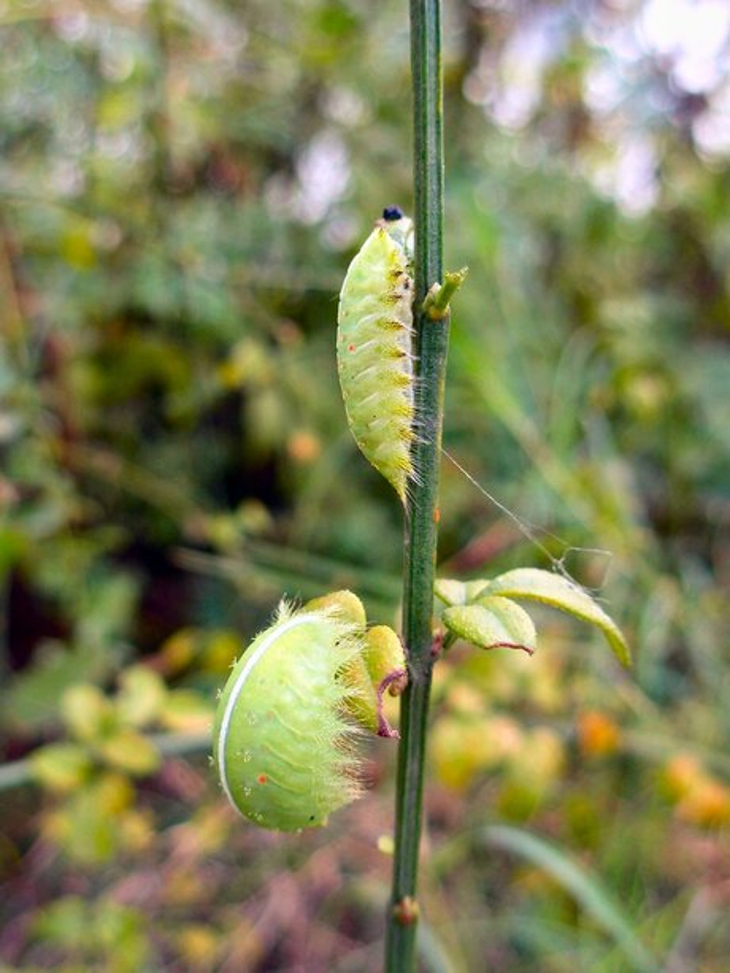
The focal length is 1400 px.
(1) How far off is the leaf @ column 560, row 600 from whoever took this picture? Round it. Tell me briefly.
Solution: Estimated at 15cm.
